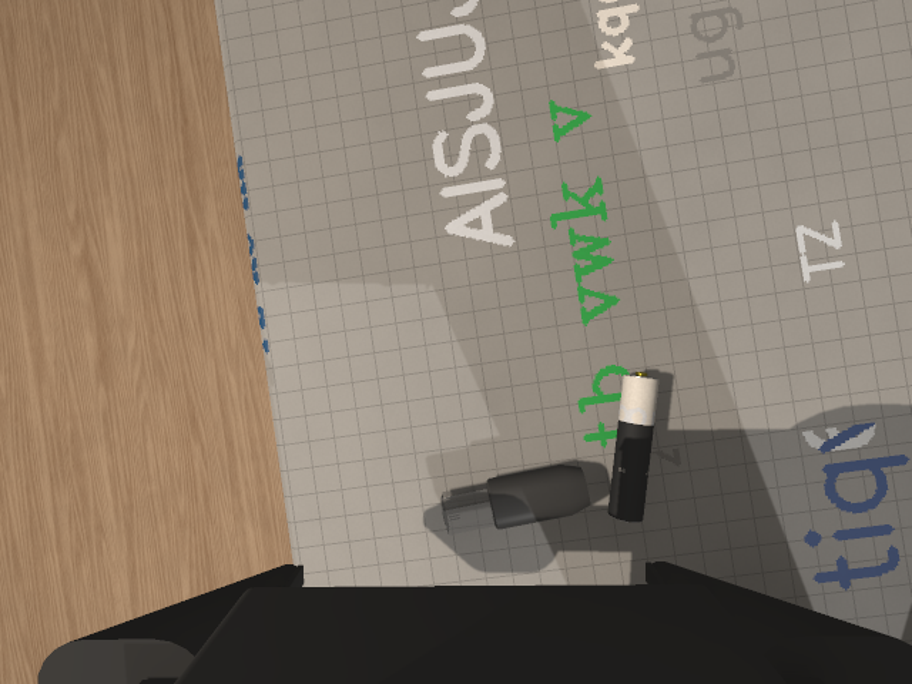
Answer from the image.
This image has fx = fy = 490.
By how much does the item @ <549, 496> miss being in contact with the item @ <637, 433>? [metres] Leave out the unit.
0.006

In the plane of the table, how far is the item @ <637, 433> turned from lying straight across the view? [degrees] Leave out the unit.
83

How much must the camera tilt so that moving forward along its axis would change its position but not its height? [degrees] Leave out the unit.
87

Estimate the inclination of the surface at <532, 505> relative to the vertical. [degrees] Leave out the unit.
89

